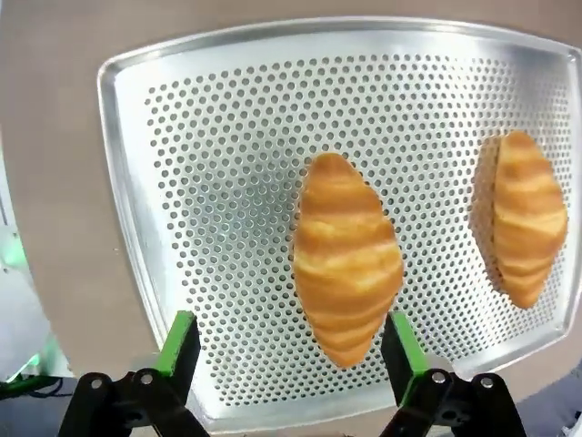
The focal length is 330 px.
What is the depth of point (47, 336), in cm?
34.6
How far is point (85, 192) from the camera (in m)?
0.20
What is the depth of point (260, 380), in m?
0.25
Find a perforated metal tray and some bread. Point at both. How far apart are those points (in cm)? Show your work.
Perforated metal tray: at (216, 117), depth ≈ 19.7 cm
Bread: at (346, 252), depth ≈ 17.7 cm
Gap across the image ≈ 11.3 cm
Depth gap = 19.7 - 17.7 = 2.0 cm
Distance = √(gap across the image² + depth gap²) = √(11.3² + 2.0²) = 11.5 cm
